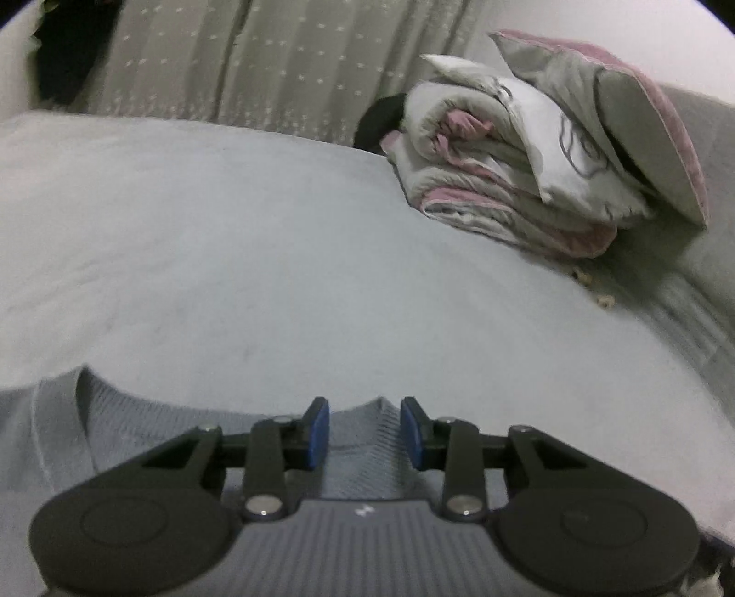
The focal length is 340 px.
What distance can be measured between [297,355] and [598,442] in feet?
0.759

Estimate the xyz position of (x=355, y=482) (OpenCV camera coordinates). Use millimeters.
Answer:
(-3, 69, 140)

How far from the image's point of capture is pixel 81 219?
0.244 m

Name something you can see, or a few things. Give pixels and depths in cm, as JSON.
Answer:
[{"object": "pale curtain", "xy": [275, 59], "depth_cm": 141.1}]

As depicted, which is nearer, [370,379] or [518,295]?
[370,379]

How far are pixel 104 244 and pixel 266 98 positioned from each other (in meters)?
1.793

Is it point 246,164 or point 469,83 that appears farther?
point 469,83

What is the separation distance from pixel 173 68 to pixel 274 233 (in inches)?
73.73

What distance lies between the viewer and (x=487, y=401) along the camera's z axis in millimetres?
215

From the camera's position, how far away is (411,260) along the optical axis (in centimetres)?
37.0

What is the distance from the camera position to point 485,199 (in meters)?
0.566

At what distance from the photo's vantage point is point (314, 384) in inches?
7.26

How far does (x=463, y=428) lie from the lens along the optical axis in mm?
99

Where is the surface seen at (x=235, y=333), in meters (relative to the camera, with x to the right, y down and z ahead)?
(-0.076, 0.005, 0.197)

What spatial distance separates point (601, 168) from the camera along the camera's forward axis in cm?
45.9

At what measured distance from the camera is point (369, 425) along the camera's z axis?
16.4 cm

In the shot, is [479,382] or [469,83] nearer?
[479,382]

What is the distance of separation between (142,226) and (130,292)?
0.112 meters
